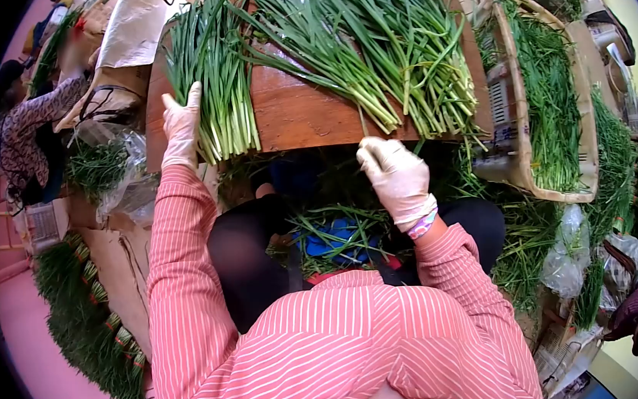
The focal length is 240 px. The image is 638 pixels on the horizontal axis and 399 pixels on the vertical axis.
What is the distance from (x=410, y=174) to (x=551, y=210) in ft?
3.182

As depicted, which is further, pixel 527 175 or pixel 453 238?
pixel 527 175

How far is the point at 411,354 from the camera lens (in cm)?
16.2

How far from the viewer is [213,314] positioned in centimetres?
22.7

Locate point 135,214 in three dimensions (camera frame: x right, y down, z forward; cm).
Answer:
(-81.9, 6.3, 80.7)

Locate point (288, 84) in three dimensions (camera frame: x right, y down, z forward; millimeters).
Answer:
(-58, -211, 394)

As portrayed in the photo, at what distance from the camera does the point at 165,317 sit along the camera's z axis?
0.186m

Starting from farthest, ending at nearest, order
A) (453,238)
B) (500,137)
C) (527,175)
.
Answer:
(500,137) → (527,175) → (453,238)

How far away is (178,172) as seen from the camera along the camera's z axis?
0.975 feet

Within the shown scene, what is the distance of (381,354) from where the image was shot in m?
0.167

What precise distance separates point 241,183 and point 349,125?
1.695 feet

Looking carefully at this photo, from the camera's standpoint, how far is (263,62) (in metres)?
0.391

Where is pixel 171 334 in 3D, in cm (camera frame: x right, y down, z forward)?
(-14.9, 13.3, 17.1)

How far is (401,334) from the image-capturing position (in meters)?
0.183

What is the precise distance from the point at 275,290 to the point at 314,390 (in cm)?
26.4

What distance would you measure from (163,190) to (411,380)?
367 millimetres

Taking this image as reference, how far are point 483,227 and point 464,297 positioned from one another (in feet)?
0.471

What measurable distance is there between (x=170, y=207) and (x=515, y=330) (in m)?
0.477

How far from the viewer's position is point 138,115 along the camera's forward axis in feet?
2.755

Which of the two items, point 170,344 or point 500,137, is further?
point 500,137

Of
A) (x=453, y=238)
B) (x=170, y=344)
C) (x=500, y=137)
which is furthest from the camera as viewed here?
(x=500, y=137)

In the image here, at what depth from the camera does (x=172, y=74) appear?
390 mm
